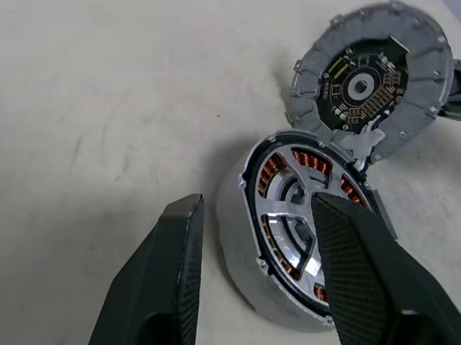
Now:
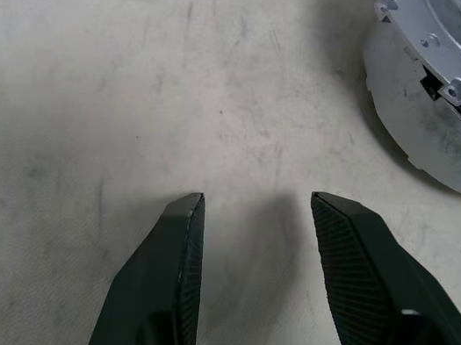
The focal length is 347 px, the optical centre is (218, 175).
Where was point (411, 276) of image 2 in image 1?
on the gripper
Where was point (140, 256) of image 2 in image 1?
on the gripper
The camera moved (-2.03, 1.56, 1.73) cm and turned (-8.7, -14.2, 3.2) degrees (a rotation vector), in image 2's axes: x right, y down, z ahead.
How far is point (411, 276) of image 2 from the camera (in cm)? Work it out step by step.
In image 1: it moves with the camera, so can't triangulate
Depth by eye ≈ 6.3 cm
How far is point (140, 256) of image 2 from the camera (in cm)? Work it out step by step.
In image 1: it moves with the camera, so can't triangulate
Depth by eye ≈ 7.3 cm
